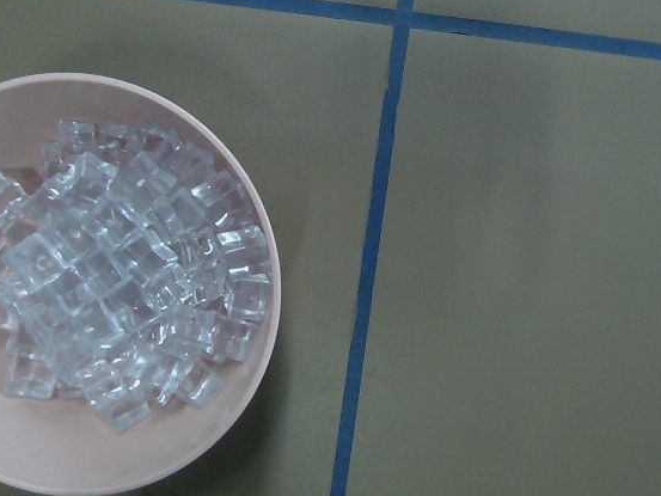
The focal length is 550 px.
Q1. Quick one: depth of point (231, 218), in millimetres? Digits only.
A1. 302

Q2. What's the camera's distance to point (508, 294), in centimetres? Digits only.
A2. 35

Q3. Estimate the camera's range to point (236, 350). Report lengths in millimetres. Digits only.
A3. 314

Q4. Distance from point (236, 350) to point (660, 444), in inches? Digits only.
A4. 11

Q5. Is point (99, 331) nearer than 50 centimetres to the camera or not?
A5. Yes

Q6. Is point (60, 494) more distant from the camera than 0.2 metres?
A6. Yes

